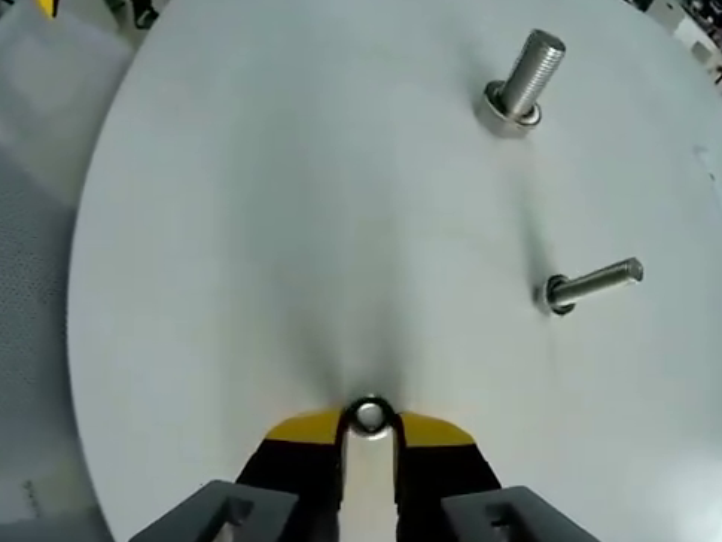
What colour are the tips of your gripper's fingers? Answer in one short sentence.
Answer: The tips of my gripper's fingers are yellow.
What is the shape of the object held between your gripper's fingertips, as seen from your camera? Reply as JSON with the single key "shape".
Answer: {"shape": "round"}
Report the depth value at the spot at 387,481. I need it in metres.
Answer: 0.114 meters.
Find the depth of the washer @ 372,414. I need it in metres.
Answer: 0.121 meters.
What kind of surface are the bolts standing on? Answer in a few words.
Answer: A smooth, pale, round-edged tabletop
